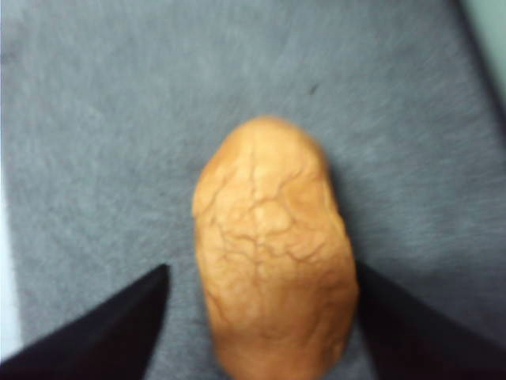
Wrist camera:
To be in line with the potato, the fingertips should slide 0.3 centimetres right.
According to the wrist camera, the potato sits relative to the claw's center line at 1.6 centimetres up.
